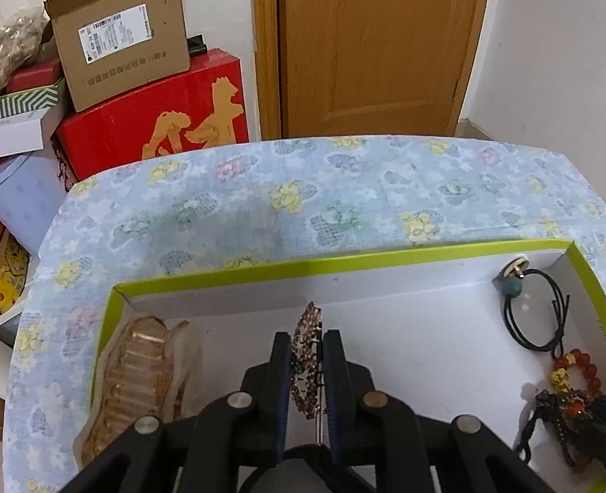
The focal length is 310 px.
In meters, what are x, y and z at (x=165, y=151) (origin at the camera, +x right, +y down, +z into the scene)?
(-0.294, -0.206, 0.585)

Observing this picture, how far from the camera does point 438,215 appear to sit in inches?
7.96

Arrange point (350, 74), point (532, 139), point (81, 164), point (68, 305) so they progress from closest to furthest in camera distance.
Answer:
1. point (68, 305)
2. point (81, 164)
3. point (350, 74)
4. point (532, 139)

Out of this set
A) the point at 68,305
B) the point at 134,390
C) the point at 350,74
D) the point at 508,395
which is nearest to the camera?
the point at 134,390

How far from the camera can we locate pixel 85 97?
41.1 centimetres

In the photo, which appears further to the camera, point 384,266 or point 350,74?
point 350,74

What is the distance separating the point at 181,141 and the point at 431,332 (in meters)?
0.616

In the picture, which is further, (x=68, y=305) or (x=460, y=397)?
(x=68, y=305)

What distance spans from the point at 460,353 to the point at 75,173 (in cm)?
68.6

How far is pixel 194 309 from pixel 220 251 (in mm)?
48

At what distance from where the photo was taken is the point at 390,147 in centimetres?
25.5

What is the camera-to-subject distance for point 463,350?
13.6 centimetres

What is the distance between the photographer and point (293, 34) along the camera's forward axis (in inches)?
25.09

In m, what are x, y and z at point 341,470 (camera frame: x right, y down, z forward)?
(0.014, 0.082, 0.089)

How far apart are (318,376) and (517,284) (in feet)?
0.433

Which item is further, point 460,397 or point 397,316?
point 397,316

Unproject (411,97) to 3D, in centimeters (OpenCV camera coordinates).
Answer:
(39.6, -55.0, 97.4)

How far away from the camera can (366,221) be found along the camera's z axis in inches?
7.72

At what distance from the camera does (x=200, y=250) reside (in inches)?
7.14

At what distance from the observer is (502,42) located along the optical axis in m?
0.830

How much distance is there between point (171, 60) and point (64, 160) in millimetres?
288

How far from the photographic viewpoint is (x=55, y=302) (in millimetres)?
154
